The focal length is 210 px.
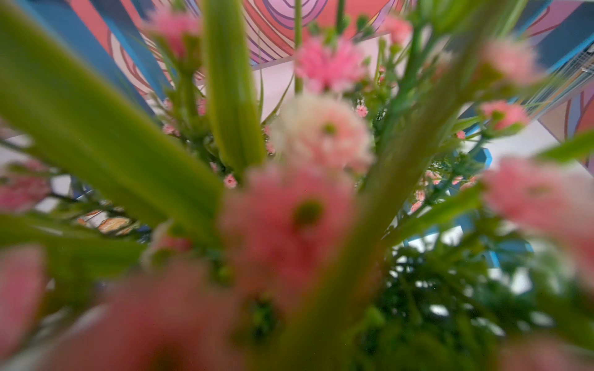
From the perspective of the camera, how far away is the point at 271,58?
18.38 inches

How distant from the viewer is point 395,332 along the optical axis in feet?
0.219

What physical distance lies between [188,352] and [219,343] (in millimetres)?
10

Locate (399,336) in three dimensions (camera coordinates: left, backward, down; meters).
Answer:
(-0.032, -0.065, 0.046)

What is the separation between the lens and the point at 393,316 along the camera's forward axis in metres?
0.073

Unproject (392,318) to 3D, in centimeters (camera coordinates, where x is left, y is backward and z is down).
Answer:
(-3.3, -7.2, 4.4)

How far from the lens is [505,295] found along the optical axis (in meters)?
0.047

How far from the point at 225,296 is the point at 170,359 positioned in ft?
0.055

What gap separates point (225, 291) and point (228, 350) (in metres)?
0.010

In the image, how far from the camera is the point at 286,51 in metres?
0.469

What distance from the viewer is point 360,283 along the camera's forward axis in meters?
0.060

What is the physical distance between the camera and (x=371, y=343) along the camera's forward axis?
0.224 feet

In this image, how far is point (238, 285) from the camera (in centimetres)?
4.6

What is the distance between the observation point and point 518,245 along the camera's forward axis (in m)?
0.047

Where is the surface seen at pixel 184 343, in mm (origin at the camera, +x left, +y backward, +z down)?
(22, -41, 30)
